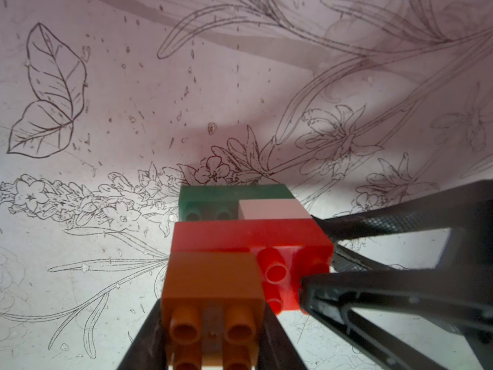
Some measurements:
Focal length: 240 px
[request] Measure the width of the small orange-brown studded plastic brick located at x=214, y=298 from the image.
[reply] Roughly 3.1 cm
